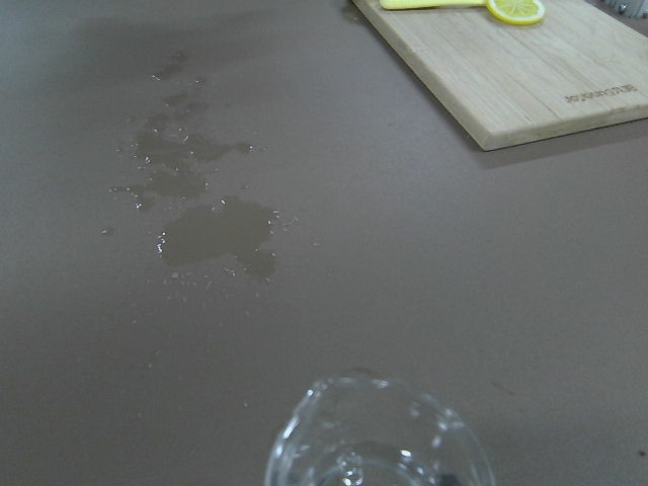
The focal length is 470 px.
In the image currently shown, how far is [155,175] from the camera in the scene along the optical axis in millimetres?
349

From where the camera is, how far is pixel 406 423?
0.684 ft

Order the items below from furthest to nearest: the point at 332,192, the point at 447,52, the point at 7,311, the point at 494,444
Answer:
the point at 447,52 > the point at 332,192 > the point at 7,311 > the point at 494,444

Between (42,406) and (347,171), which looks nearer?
(42,406)

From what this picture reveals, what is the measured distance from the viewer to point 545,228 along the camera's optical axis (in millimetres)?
313

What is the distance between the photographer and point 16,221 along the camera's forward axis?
317 mm

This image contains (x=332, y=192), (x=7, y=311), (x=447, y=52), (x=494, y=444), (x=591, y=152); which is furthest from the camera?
(x=447, y=52)

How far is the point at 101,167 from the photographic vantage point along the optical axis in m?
0.355

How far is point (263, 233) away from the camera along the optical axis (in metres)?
0.310

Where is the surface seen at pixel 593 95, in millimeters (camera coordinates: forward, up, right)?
(390, 122, 224)

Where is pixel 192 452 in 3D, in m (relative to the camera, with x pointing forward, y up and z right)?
(0.216, -0.097, -0.061)

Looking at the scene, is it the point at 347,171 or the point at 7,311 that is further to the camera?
the point at 347,171

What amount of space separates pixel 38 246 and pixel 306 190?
179 mm

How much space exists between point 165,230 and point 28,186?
0.118 m

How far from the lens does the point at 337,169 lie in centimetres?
35.4

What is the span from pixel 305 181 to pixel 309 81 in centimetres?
14.3

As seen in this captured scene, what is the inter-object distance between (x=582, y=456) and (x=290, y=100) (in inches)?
13.34

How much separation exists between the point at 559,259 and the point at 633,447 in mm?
114

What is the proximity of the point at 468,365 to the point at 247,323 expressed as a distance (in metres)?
0.121

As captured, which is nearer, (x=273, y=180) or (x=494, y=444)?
(x=494, y=444)

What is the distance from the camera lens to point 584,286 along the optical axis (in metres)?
0.280

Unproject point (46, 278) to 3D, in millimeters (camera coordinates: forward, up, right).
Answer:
(284, -23, -169)

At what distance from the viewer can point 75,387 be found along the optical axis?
237mm
